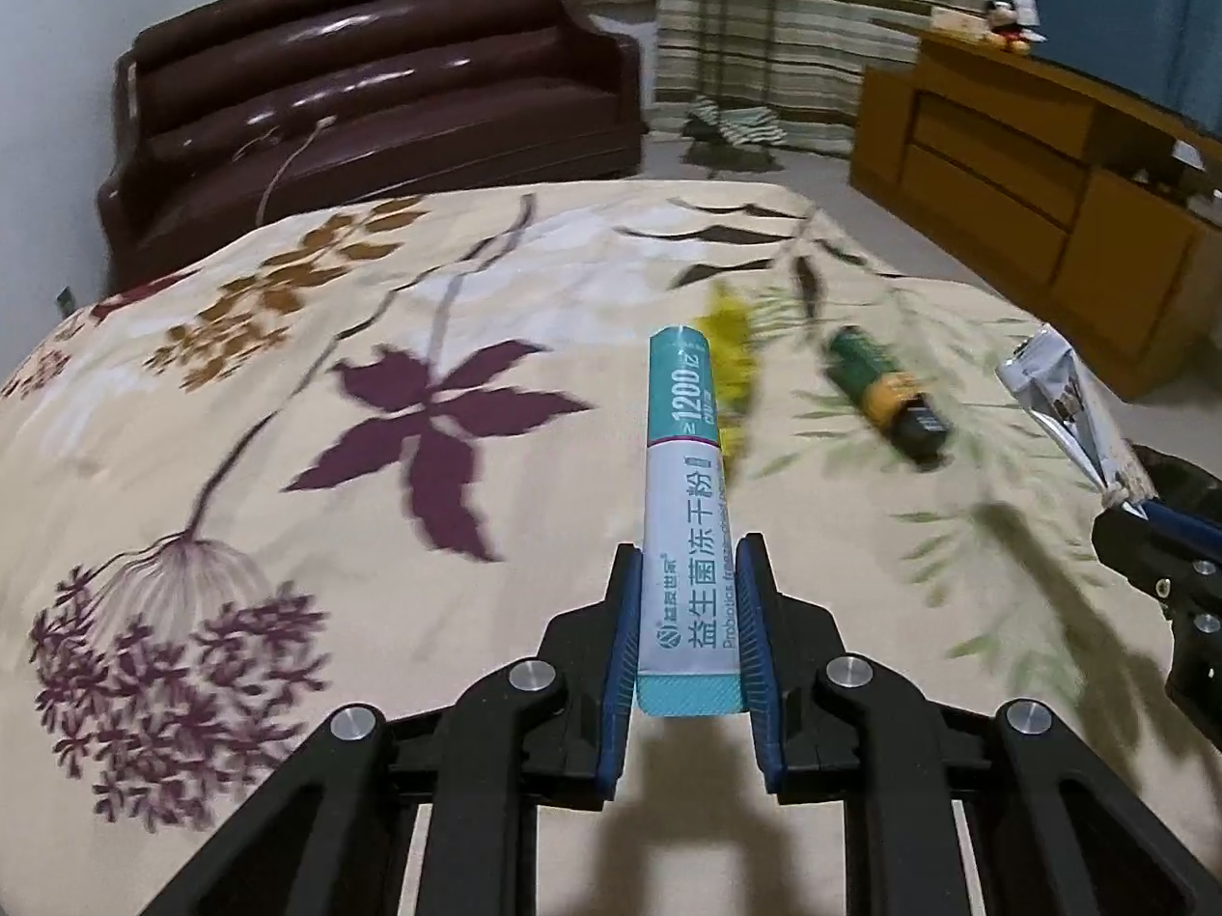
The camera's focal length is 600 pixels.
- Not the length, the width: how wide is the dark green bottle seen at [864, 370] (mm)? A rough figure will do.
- 25 mm
